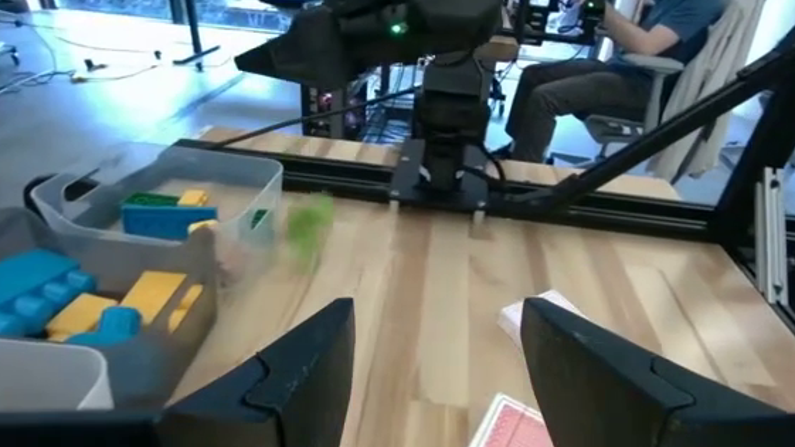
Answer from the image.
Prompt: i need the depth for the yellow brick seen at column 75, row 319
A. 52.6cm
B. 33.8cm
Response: B.

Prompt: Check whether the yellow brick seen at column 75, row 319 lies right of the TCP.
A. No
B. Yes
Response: A.

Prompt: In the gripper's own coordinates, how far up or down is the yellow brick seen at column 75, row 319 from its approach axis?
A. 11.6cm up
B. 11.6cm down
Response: B.

